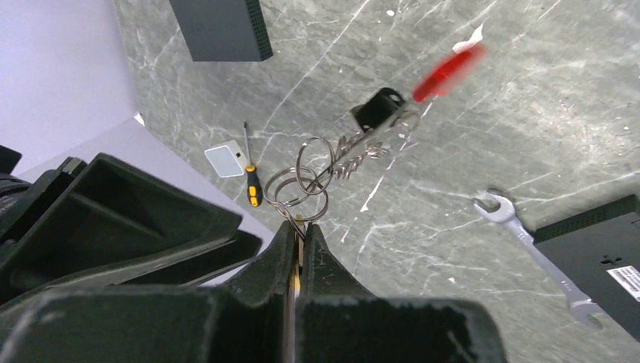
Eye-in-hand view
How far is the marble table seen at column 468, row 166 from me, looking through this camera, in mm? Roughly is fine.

382

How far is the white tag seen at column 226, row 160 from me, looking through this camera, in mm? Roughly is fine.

670

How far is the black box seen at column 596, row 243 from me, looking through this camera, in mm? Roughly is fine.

321

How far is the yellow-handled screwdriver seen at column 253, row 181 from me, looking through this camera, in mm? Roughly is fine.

668

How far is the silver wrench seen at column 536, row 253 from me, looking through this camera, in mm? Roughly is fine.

391

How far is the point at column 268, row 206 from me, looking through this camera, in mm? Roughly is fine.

721

